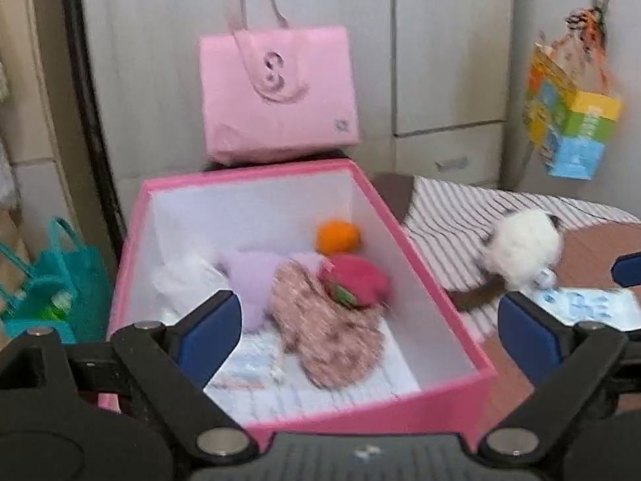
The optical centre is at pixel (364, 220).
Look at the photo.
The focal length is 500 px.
### With axes x right, y down, z forward, give the vector in mm that goes from the camera to the orange ball.
(-29, 51, 475)

### Taking the camera as the origin, where is the red soft toy? Express it as x, y, z in mm along x right, y down, z forward.
(-9, 79, 395)

